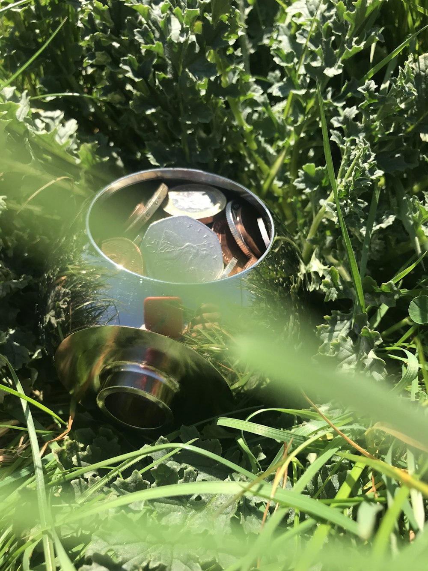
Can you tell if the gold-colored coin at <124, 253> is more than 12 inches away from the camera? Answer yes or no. No.
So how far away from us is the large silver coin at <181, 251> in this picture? 9.5 inches.
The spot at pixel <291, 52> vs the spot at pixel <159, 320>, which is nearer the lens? The spot at pixel <159, 320>.
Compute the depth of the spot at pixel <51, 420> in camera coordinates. 10.5 inches.
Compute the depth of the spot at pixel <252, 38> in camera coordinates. 12.0 inches.
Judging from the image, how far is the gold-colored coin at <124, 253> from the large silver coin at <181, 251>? 0.8 inches.
